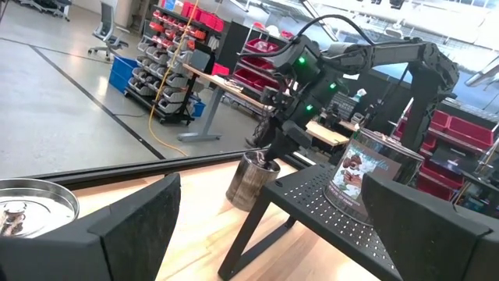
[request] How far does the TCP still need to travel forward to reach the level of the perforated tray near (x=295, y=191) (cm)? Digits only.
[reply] 14.5
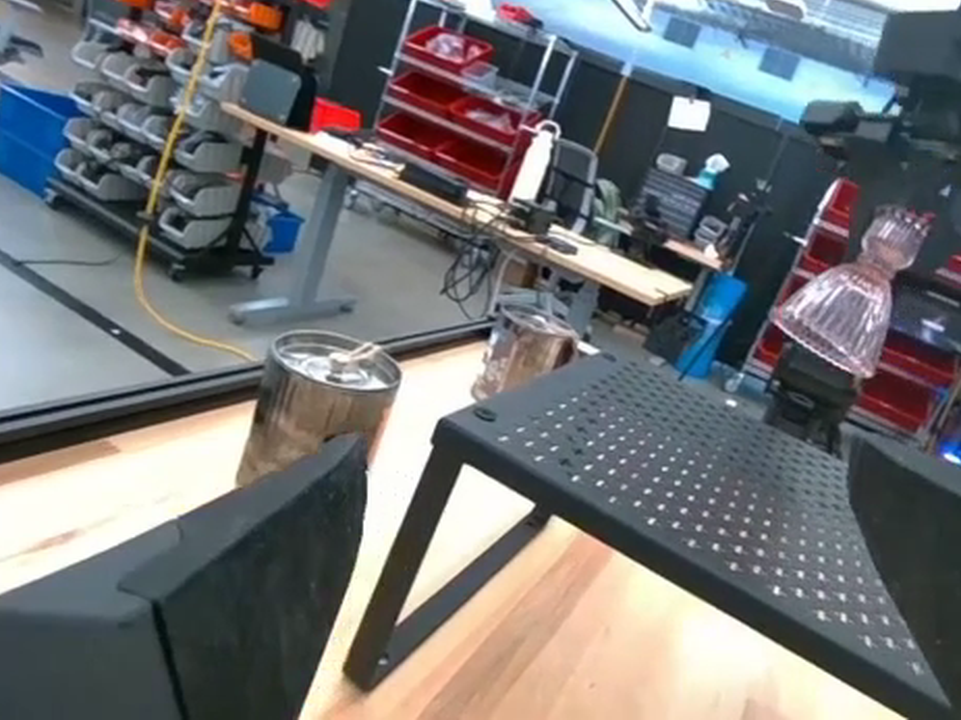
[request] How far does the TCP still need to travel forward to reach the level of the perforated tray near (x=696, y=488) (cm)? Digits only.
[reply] 14.9
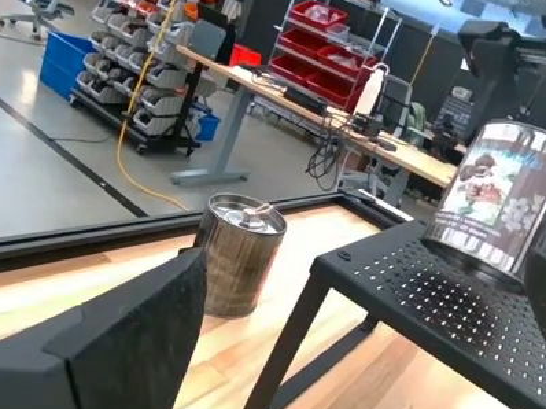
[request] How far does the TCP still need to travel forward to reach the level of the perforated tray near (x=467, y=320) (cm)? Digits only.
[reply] 12.3
